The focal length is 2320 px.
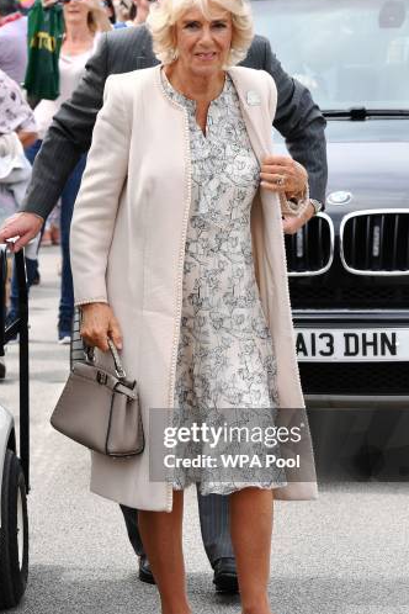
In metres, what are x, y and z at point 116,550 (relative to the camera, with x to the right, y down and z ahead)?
(-0.30, 0.84, 7.97)

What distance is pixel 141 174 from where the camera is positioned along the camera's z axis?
20.3 ft

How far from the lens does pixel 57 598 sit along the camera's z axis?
7.24 meters

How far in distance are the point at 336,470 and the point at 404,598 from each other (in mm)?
2366

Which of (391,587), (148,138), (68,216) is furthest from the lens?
(68,216)

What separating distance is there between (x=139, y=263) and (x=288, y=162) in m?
0.48

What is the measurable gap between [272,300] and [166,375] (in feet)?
1.28

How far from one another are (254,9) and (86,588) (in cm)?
462

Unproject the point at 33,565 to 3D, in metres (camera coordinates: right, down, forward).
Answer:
(-0.57, 0.86, 7.76)

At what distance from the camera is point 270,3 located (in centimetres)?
1138

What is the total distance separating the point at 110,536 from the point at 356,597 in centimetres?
128

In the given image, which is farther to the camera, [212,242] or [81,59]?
[81,59]

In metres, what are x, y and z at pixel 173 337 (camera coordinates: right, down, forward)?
(-0.08, 0.08, 6.16)

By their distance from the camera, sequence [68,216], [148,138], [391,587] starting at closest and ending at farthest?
[148,138]
[391,587]
[68,216]

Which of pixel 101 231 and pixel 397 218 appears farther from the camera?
pixel 397 218

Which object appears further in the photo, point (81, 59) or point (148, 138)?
point (81, 59)

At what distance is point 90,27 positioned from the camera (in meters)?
15.4

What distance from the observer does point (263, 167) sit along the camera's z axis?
622 centimetres

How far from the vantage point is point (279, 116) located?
7.36 metres

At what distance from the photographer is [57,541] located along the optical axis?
8.12 meters

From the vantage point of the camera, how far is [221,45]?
6.15 meters

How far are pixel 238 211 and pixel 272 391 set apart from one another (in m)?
0.53

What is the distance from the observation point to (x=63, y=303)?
1387 centimetres
